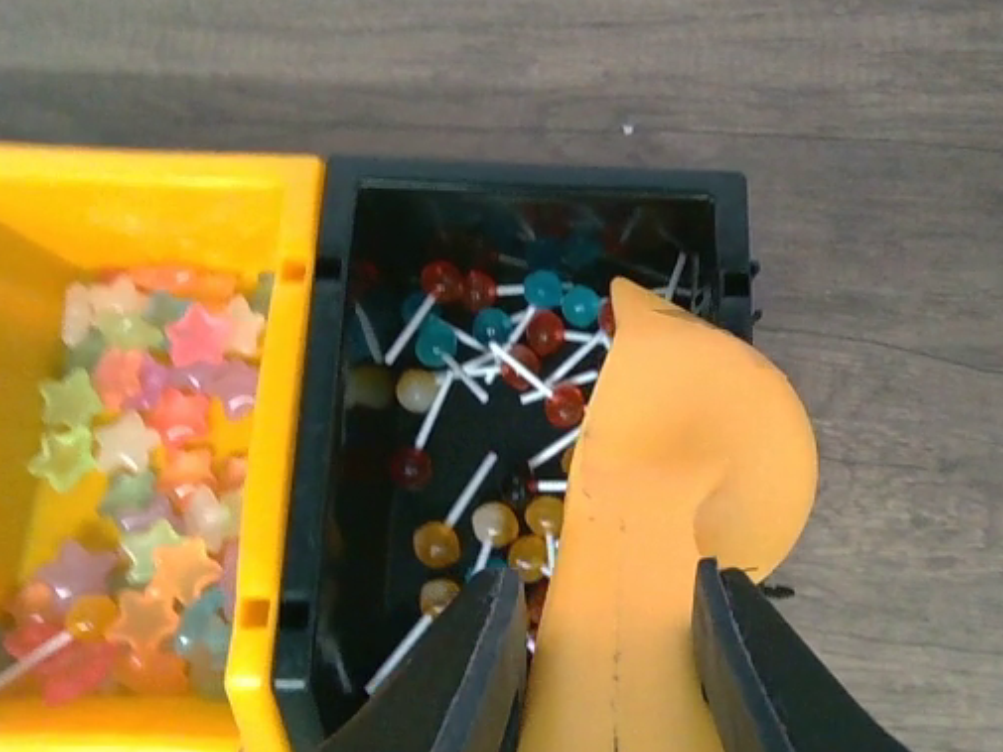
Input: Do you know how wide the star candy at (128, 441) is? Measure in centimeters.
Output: My estimate is 2.0cm.
